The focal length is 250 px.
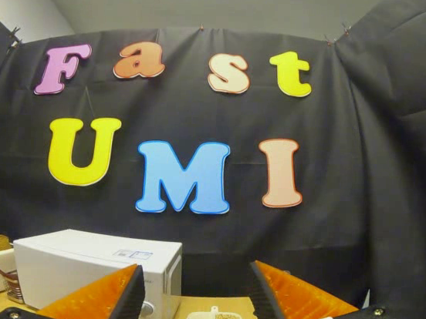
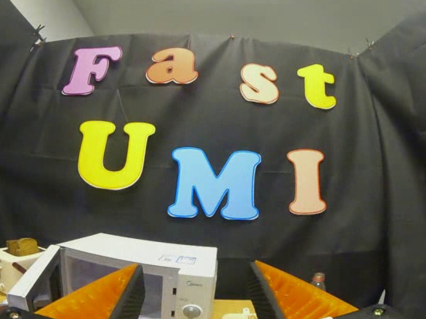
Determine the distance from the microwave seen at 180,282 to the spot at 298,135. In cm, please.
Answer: ~76.9 cm
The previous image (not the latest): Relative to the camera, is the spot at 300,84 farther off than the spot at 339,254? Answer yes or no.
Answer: yes
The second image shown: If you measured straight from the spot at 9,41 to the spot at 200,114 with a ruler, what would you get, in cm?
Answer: ~126.0 cm
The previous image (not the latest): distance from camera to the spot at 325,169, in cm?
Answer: ~87.8 cm
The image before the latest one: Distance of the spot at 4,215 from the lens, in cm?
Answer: ~75.4 cm
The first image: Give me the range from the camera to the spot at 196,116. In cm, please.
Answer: ~92.8 cm
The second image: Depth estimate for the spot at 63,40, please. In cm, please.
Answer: ~106.5 cm
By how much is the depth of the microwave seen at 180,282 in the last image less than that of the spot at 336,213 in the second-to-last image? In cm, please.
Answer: 38.0 cm
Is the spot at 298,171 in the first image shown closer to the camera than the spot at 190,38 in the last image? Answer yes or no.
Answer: yes
